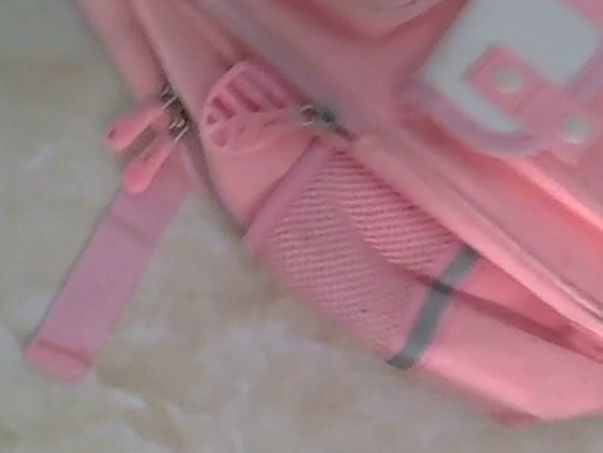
camera to the zip pulls located at (147, 165) distance pls
[m]

0.321

What's the z-distance of the point at (509, 375) from the camera, in m?

0.291

What's the camera's distance to the point at (457, 171), in m?

0.297

If I'm looking through this camera, how far away is the point at (506, 296), in m?

0.306

Range to the point at (71, 423), in m?

0.303

How far is the point at (357, 53) from me, looking through this camera, in m?

0.306

Less than 0.23 metres from the camera: is that where the point at (301, 102) is?

no

If I'm looking through this camera, how far away is the point at (305, 316), in m?

0.327

